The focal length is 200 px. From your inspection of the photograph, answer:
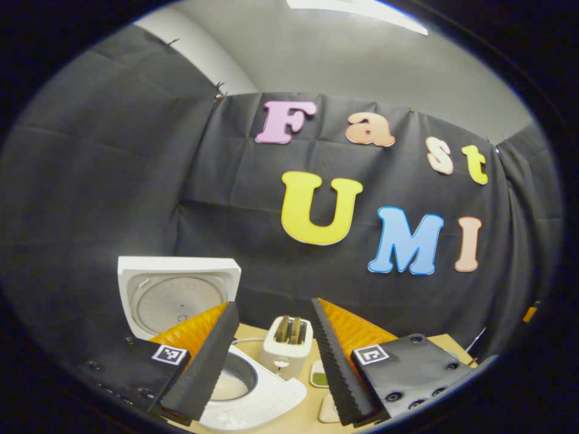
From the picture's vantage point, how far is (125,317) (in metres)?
0.526

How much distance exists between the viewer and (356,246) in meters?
0.803

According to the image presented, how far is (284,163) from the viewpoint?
2.980 feet

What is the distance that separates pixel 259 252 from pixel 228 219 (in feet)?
0.780

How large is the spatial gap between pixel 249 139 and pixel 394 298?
1.167 m

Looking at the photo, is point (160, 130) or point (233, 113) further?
point (233, 113)

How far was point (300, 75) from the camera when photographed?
1760mm

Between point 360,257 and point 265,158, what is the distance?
69.7cm

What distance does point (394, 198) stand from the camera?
803 millimetres

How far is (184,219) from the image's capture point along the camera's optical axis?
35.47 inches

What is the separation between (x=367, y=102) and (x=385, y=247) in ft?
3.132

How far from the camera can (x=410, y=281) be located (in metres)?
0.720

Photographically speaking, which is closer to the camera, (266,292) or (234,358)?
(234,358)

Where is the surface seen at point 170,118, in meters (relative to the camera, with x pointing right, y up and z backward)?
(-0.588, 0.581, -0.723)

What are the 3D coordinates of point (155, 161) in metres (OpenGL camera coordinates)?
(-0.615, 0.301, -0.702)

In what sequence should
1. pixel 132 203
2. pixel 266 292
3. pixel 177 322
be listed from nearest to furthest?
1. pixel 177 322
2. pixel 132 203
3. pixel 266 292

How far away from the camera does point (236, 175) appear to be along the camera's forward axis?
0.921 metres
